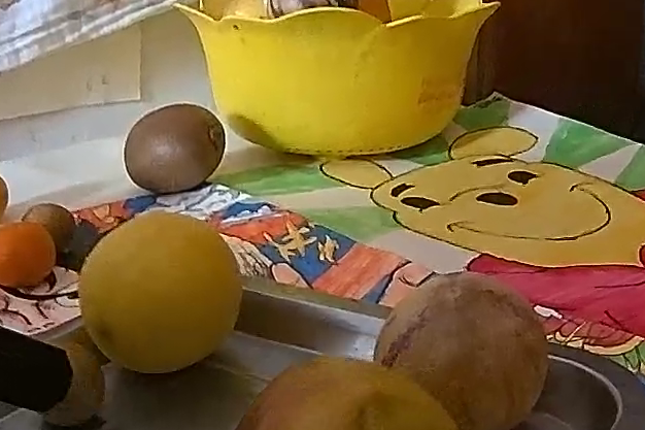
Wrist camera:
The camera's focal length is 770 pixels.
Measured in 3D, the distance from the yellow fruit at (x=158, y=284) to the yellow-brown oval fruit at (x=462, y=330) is 10.1 centimeters.
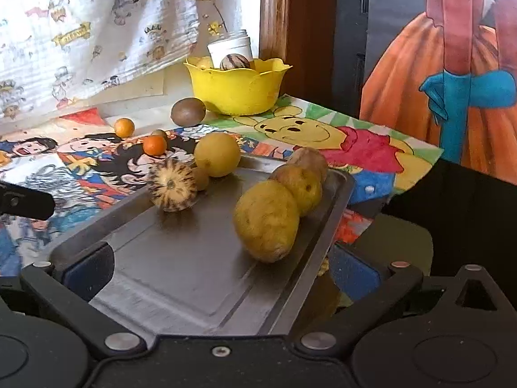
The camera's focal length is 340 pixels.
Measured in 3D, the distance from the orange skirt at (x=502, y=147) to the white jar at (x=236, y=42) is 65.7 centimeters.
